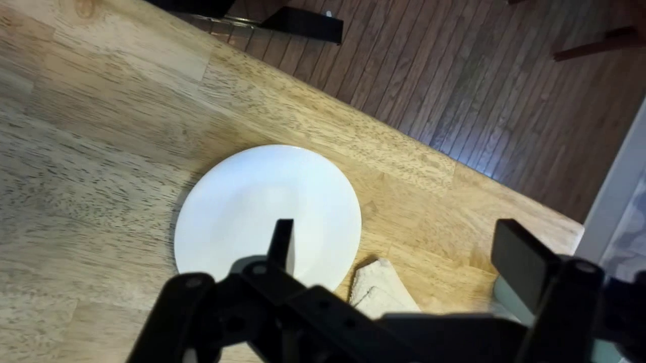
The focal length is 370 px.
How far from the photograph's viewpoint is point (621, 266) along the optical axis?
168.9 cm

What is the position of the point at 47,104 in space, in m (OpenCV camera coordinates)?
(-0.197, -0.056, 0.262)

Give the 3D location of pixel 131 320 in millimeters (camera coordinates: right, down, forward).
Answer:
(-165, 117, 316)

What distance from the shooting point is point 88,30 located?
0.860 ft

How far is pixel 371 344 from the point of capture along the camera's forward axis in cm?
7.6

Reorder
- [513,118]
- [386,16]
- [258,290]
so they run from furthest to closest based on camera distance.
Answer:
[513,118], [386,16], [258,290]

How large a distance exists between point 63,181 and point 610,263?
2138 millimetres

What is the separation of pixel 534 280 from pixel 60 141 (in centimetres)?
30.8

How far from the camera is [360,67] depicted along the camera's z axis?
1308 mm

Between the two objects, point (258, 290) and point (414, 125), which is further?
point (414, 125)

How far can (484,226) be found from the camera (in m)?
0.45

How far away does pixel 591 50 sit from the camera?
4.909 ft

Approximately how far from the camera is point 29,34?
25.0cm

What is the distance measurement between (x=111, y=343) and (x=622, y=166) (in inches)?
89.93

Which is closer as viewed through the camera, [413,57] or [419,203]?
[419,203]

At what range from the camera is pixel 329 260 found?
369 mm

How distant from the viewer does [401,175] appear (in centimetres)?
39.1

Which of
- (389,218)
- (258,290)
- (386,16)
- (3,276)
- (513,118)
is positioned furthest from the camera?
(513,118)

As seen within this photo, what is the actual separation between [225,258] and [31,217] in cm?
14.6

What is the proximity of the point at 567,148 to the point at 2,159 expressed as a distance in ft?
6.77

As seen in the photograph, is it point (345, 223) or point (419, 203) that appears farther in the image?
point (419, 203)

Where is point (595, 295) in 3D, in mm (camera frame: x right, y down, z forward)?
(70, 29, 96)

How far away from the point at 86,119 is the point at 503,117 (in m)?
1.64
